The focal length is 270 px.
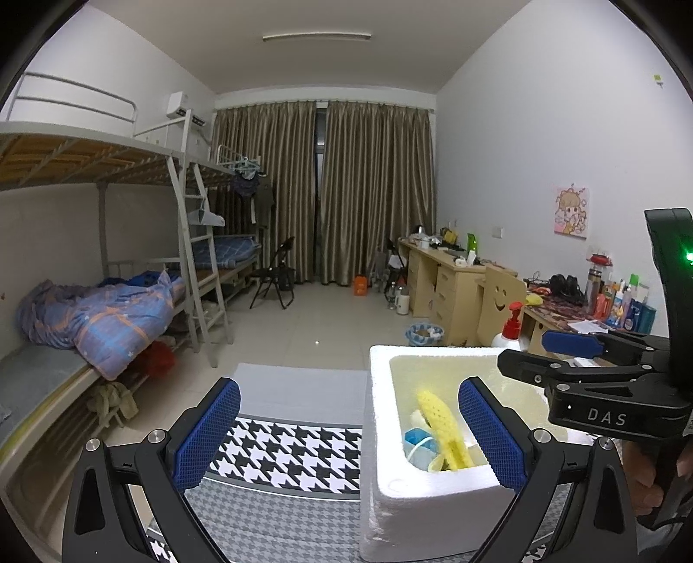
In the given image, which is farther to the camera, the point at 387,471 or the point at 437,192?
the point at 437,192

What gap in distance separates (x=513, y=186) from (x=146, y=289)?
2696 millimetres

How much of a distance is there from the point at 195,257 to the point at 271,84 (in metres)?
2.864

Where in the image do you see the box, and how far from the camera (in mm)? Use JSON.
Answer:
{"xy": [433, 494], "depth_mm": 113}

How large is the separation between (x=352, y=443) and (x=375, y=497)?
0.230 meters

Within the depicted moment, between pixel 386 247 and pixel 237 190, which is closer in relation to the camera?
pixel 237 190

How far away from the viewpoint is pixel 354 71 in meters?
2.655

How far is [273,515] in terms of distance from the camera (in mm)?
216

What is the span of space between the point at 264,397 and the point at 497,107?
2.803 metres

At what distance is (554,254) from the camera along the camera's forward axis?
1.356m

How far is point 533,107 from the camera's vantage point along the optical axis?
48.23 inches

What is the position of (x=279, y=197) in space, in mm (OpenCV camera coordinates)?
(-982, -1470, 3498)

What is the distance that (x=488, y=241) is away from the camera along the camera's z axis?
2.235 m

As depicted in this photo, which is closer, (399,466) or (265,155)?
(399,466)

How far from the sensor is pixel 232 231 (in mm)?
3594

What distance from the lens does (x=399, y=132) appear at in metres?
3.266

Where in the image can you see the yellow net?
[442,420]

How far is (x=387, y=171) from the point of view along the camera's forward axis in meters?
3.455

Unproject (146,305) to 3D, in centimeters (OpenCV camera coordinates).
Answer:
(-103.6, 2.1, 107.7)
